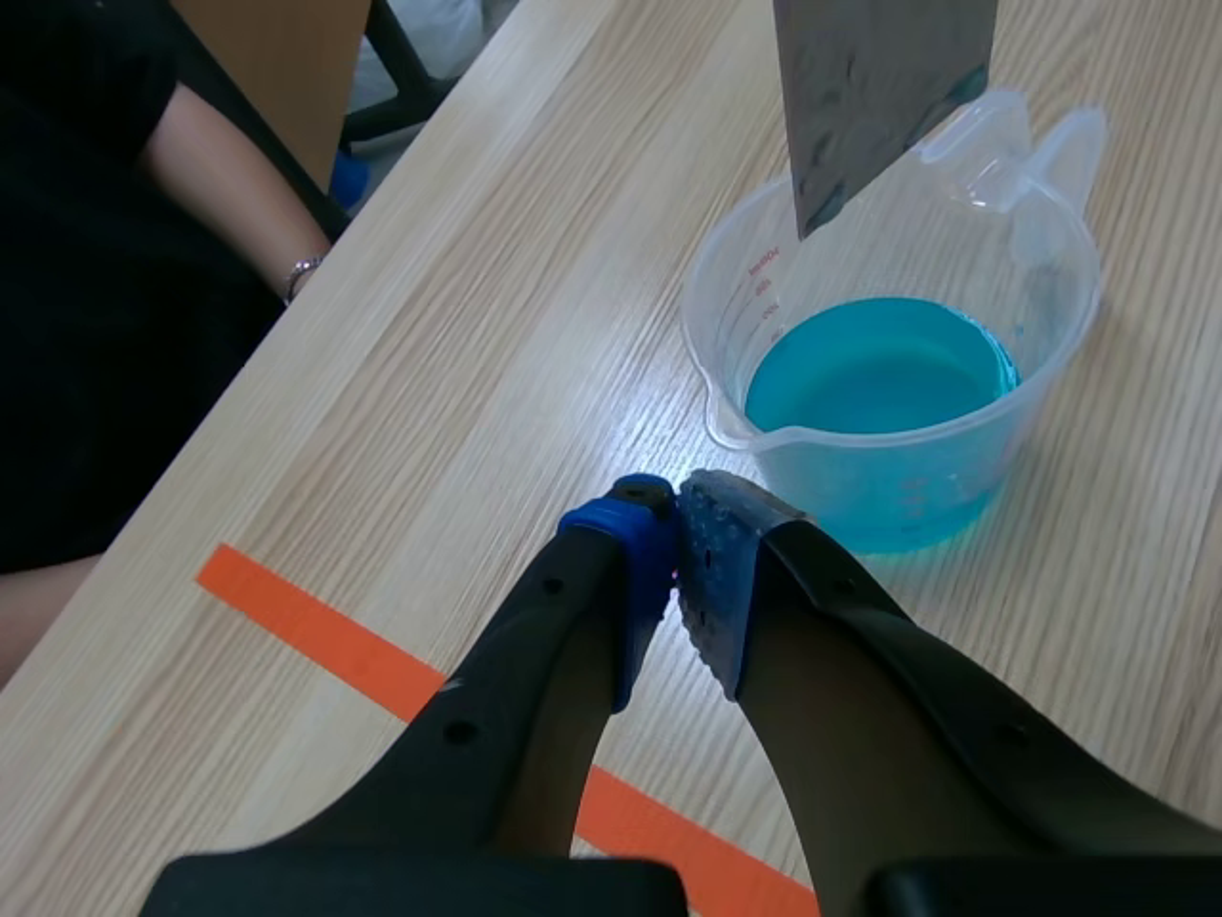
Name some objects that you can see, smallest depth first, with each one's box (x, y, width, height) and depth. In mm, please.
clear plastic measuring cup: [682, 90, 424, 462]; 200 mm
orange tape strip: [197, 544, 622, 373]; 207 mm
black chair: [342, 0, 114, 147]; 1646 mm

